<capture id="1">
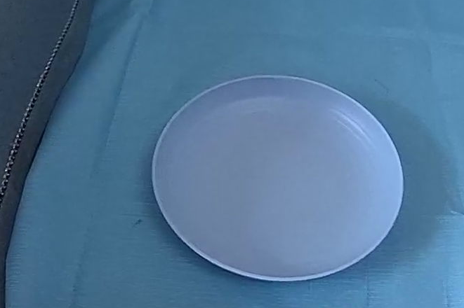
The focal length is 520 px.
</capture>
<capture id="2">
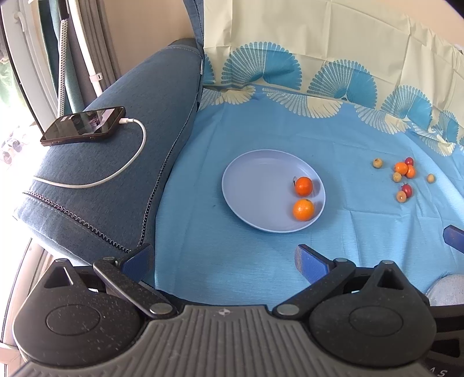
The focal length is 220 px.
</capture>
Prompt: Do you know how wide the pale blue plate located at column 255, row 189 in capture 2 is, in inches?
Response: 7.8 inches

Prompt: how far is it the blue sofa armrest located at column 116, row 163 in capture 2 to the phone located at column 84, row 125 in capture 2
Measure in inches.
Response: 3.8 inches

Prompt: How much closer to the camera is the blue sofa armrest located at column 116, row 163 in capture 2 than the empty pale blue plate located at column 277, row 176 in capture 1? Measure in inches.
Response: 5.6 inches

